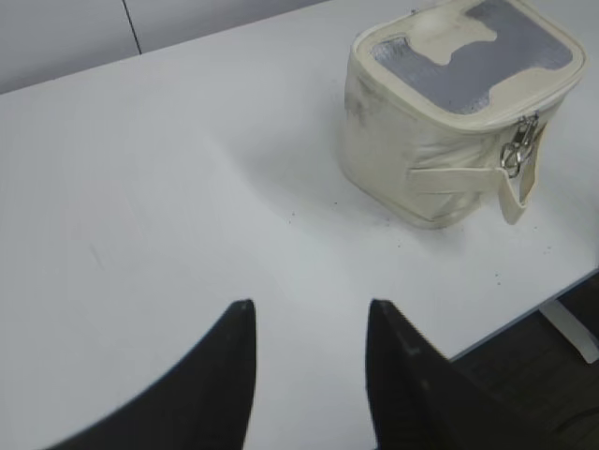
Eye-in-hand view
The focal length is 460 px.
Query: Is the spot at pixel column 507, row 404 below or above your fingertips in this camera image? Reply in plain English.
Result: In the camera image, the spot at pixel column 507, row 404 is below the fingertips.
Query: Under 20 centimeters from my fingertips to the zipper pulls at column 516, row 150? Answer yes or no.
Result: No.
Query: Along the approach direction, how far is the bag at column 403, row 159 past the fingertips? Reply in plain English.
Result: Depth-wise, along the approach, the bag at column 403, row 159 lies in front of the fingers by 28.1 centimeters.
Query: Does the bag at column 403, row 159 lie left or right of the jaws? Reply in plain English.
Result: With respect to the fingers, the bag at column 403, row 159 is located on the right.
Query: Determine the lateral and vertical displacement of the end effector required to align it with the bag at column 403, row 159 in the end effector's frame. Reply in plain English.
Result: The sideways and vertical offset from the gripper's axis to the bag at column 403, row 159 is 8.5 centimeters to the right and 2.9 centimeters down.
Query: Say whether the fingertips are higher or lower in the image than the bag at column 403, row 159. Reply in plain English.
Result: In the image, the fingertips appear lower than the bag at column 403, row 159.
